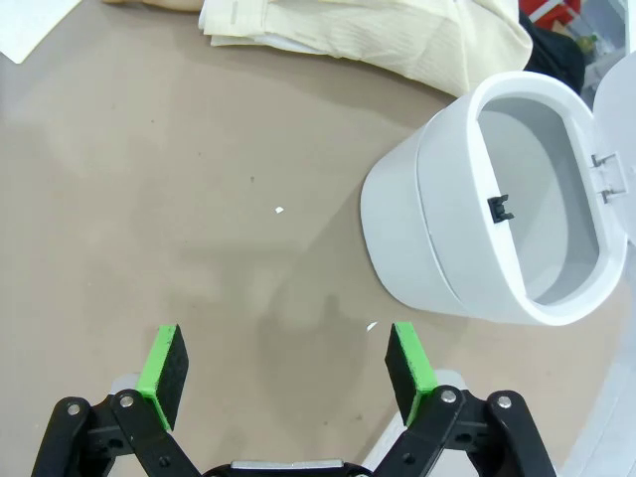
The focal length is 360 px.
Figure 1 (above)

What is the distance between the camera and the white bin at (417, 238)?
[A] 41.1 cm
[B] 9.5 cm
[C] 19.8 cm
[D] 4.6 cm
C

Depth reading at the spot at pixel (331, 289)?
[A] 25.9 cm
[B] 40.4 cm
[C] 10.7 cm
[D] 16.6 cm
A

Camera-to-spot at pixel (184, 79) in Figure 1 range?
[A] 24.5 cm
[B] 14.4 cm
A

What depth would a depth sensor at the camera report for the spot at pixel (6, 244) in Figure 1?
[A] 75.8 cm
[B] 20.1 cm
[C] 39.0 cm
B

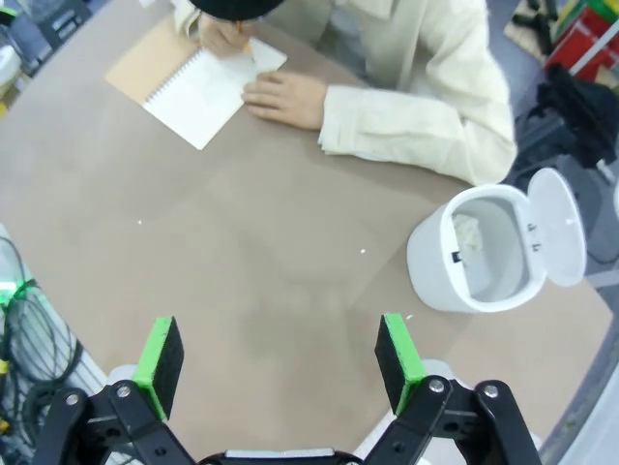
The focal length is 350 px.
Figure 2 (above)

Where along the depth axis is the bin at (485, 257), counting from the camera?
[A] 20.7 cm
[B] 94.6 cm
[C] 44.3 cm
C

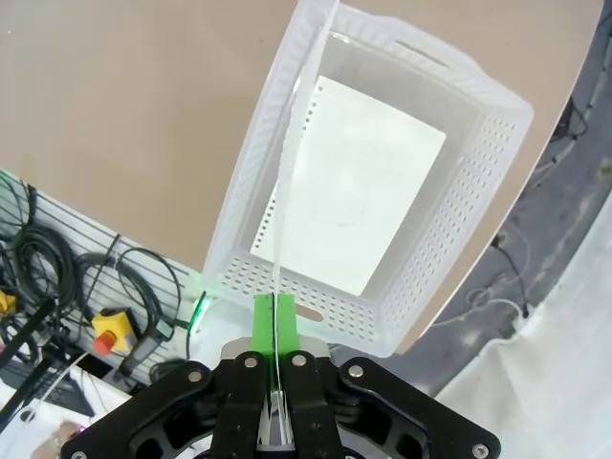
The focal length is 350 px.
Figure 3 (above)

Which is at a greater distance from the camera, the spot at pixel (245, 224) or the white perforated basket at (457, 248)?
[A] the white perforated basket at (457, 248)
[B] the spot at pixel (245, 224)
B

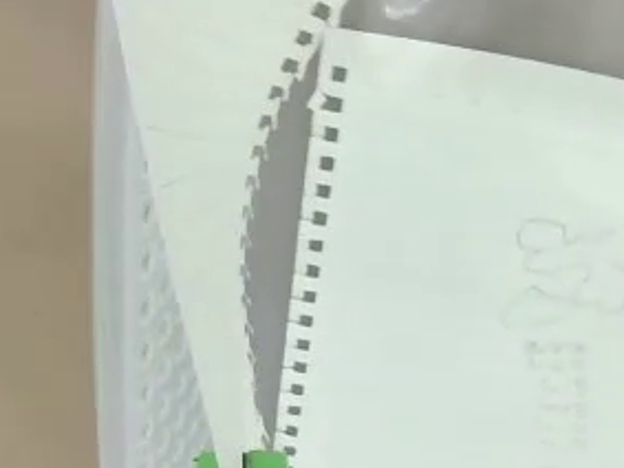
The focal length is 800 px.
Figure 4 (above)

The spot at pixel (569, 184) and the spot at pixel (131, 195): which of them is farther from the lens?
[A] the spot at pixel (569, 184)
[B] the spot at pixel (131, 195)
A

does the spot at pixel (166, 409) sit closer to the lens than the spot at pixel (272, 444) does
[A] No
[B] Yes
B

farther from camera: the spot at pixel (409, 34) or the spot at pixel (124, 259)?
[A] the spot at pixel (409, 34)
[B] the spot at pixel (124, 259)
A

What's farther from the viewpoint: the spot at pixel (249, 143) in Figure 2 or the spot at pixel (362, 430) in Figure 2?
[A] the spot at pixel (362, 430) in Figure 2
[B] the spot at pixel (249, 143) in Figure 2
B

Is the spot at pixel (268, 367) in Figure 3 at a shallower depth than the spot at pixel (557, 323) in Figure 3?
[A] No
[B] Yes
B

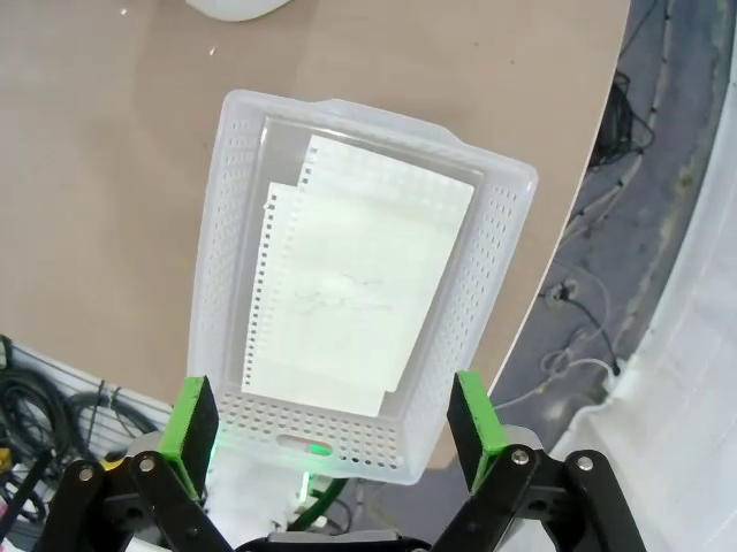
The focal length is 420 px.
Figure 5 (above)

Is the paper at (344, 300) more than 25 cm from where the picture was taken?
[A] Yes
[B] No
A

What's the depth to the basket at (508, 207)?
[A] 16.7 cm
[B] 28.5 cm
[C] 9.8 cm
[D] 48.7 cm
B

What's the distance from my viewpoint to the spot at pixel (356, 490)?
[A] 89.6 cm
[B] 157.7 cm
B

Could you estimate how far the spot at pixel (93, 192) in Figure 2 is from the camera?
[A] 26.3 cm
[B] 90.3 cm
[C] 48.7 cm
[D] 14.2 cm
C

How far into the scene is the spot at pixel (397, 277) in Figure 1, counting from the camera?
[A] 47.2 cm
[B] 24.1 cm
B

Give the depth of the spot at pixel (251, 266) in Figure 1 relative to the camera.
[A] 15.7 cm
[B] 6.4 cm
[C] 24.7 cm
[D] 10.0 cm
C

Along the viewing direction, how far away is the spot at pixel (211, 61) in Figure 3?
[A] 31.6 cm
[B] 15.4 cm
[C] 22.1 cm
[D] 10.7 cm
A

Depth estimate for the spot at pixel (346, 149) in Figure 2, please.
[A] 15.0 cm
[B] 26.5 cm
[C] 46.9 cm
C

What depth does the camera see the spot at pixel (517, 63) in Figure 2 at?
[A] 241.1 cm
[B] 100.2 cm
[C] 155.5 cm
C

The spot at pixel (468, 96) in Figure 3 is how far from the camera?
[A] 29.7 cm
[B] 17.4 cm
A

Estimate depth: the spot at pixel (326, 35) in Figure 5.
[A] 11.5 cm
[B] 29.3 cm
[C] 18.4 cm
B

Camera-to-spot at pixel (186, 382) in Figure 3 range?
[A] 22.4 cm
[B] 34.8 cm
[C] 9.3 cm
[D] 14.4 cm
C

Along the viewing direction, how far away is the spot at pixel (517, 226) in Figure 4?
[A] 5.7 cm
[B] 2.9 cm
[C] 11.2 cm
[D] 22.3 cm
D

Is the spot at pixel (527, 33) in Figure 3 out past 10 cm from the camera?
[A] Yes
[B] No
A

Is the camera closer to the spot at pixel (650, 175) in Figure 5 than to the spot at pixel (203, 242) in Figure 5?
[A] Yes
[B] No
B

